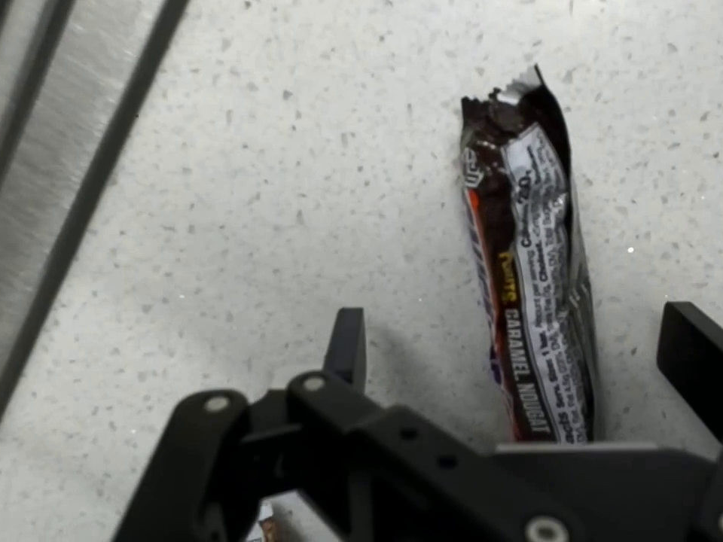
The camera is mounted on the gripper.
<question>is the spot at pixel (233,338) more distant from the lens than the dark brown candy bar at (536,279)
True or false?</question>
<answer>true</answer>
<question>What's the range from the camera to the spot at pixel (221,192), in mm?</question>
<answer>179</answer>
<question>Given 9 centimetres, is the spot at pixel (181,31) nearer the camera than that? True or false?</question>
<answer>false</answer>
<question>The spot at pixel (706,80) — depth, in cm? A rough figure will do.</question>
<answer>15</answer>
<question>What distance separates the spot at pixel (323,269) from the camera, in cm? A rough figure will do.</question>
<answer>18</answer>
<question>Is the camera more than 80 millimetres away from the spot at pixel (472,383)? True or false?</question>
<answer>true</answer>
